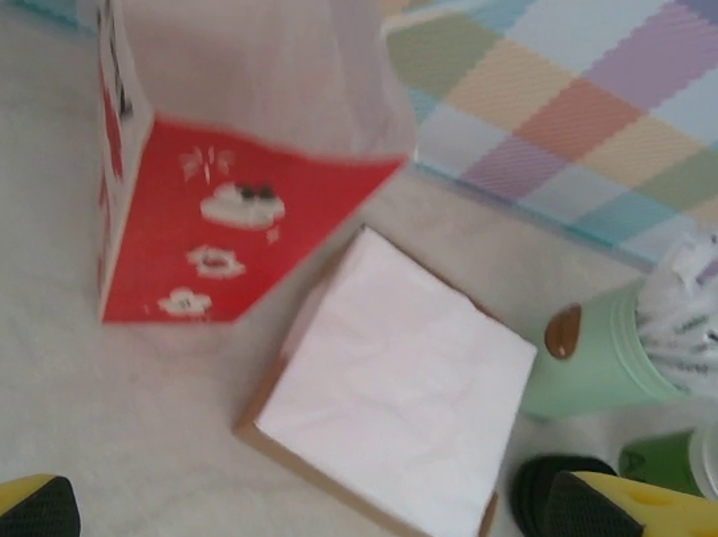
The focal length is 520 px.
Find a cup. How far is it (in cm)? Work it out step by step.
Position in the image: (595, 367)
Edges: (570, 307), (606, 408)
Apparent span = √((606 - 570)² + (408 - 307)²) = 107 px
Actual span ≈ 9.5 cm
Distance from the camera = focal length × actual span / apparent span = 520 × 9.5 / 107 = 46.2 cm
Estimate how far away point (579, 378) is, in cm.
45.8
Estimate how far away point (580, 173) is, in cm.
58.7
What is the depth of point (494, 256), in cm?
59.2
